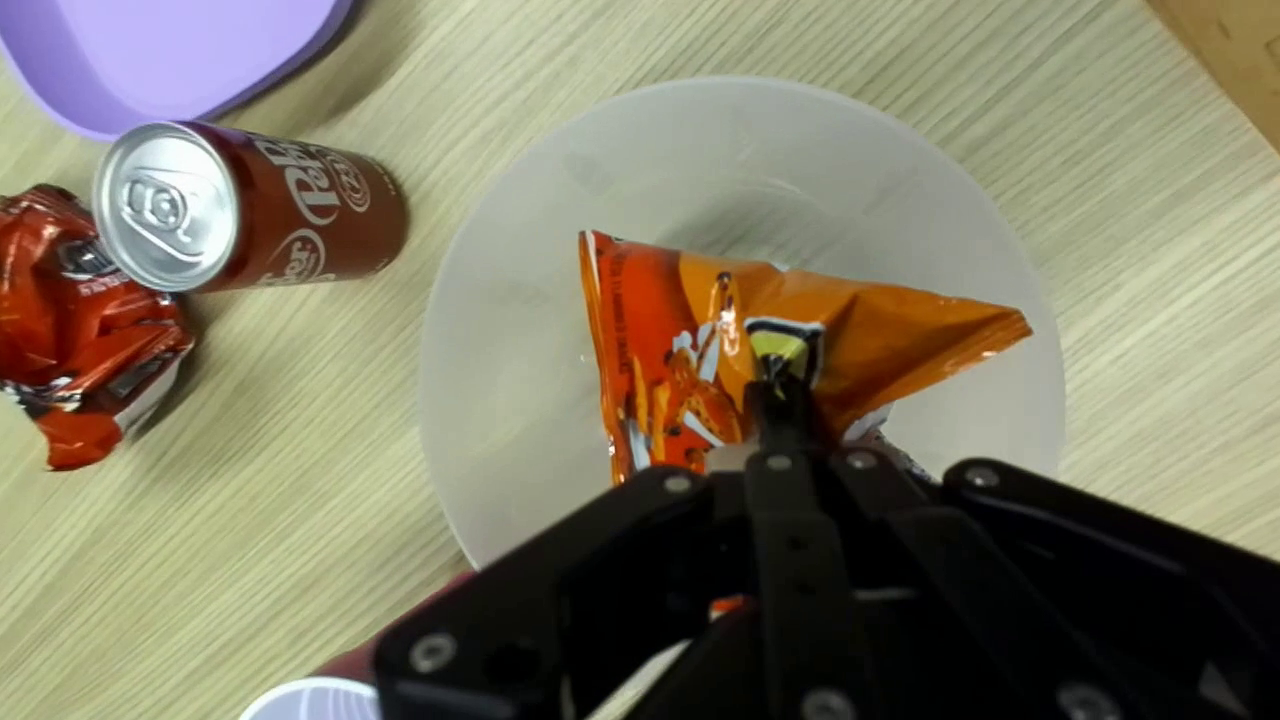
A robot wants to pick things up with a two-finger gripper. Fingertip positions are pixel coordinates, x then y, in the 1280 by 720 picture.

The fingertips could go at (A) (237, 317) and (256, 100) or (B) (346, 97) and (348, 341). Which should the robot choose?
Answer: A

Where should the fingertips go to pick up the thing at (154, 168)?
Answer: [[233, 100], [240, 317]]

